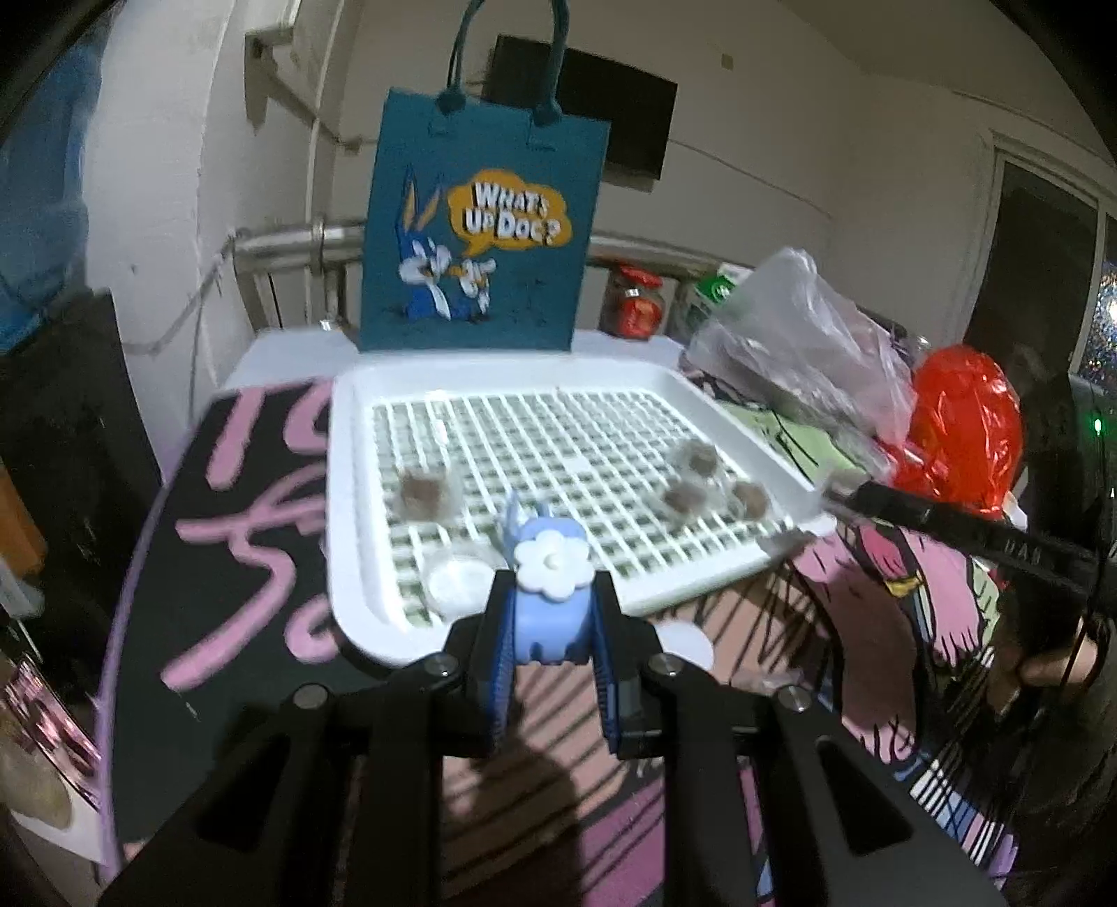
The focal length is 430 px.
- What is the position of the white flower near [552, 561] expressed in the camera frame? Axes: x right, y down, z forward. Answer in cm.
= (0.0, 2.4, 11.2)
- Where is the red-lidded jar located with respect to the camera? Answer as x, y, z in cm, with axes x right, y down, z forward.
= (11.4, -23.2, 57.0)
